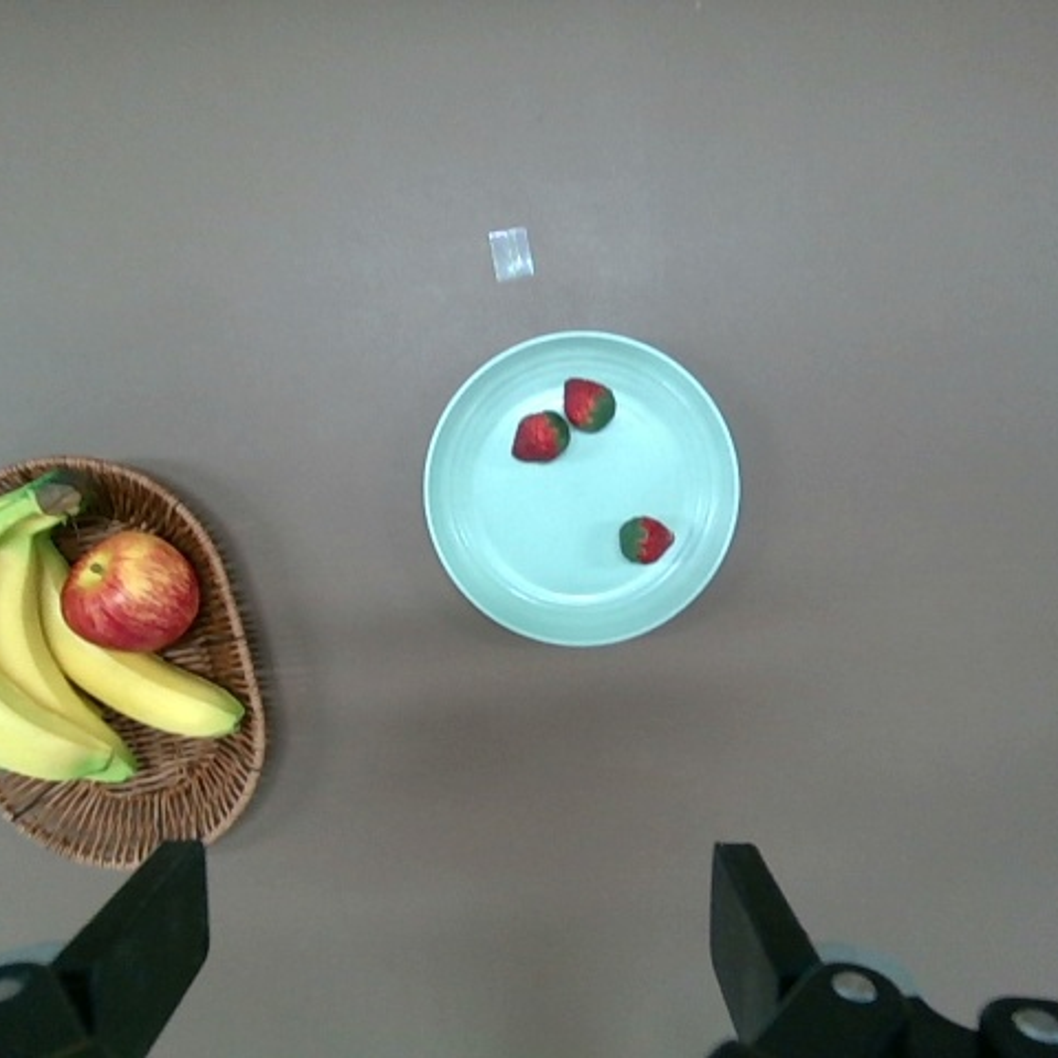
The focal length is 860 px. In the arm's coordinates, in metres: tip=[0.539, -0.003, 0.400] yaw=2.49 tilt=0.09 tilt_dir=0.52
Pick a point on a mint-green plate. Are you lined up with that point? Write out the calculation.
Mint-green plate: at (521, 530)
Going straight down, the gripper lands at: (521, 528)
Offset right in the image ≈ 0.000 m
Offset up in the image ≈ -0.001 m
Image right, in the arm's axes = (cos(yaw), sin(yaw)) = (cos(2.49), sin(2.49)) = (-0.795, 0.606)
Image up, in the arm's axes = (-sin(yaw), cos(yaw)) = (-0.606, -0.795)
Move = offset right × image right + offset up × image up = 0.000 × (-0.795, 0.606) + (-0.001) × (-0.606, -0.795) = (0.001, 0.001) m
New position = tip + move = (0.539, -0.003) + (0.001, 0.001) = (0.540, -0.002) m
Length of the move = √(0.001² + 0.001²) = 0.001 m
Lined up (within 0.02 m)? 0.001 < 0.02, so yes
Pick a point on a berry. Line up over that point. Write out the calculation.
Berry: at (644, 538)
Going straight down, the gripper lands at: (521, 528)
Offset right in the image ≈ 0.076 m
Offset up in the image ≈ -0.005 m
Image right, in the arm's axes = (cos(yaw), sin(yaw)) = (cos(2.49), sin(2.49)) = (-0.795, 0.606)
Image up, in the arm's axes = (-sin(yaw), cos(yaw)) = (-0.606, -0.795)
Move = offset right × image right + offset up × image up = 0.076 × (-0.795, 0.606) + (-0.005) × (-0.606, -0.795) = (-0.057, 0.050) m
New position = tip + move = (0.539, -0.003) + (-0.057, 0.050) = (0.482, 0.047) m
Length of the move = √((-0.057)² + 0.050²) = 0.076 m
Lined up before moving (within 0.02 m)? 0.076 ≥ 0.02, so no
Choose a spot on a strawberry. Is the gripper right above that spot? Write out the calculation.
Strawberry: at (541, 439)
Going straight down, the gripper lands at: (521, 528)
Offset right in the image ≈ 0.014 m
Offset up in the image ≈ 0.058 m
Image right, in the arm's axes = (cos(yaw), sin(yaw)) = (cos(2.49), sin(2.49)) = (-0.795, 0.606)
Image up, in the arm's axes = (-sin(yaw), cos(yaw)) = (-0.606, -0.795)
Move = offset right × image right + offset up × image up = 0.014 × (-0.795, 0.606) + 0.058 × (-0.606, -0.795) = (-0.046, -0.038) m
New position = tip + move = (0.539, -0.003) + (-0.046, -0.038) = (0.493, -0.041) m
Length of the move = √((-0.046)² + (-0.038)²) = 0.060 m
Lined up (within 0.02 m)? 0.060 ≥ 0.02, so no
